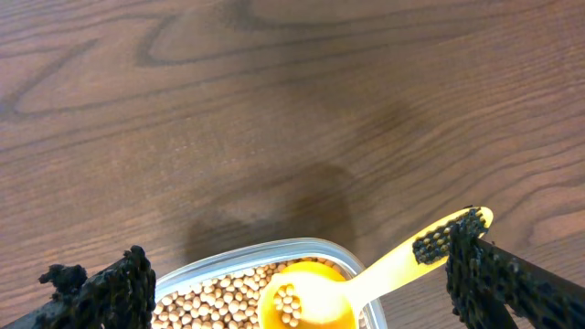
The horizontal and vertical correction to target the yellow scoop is 3 cm right and 8 cm down.
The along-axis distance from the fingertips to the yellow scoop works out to 6 cm.
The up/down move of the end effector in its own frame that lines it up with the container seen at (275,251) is 6 cm down.
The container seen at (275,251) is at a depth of 18 cm.
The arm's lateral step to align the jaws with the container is 1 cm left.
